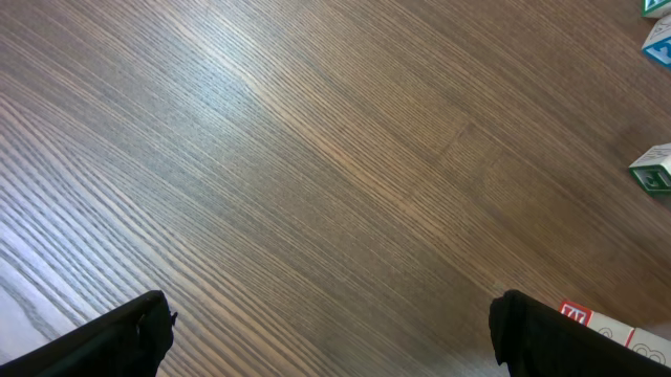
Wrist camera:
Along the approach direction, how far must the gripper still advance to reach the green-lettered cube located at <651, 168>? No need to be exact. 18 cm.
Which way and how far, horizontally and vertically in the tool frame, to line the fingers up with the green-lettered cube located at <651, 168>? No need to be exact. 25 cm to the right; 3 cm down.
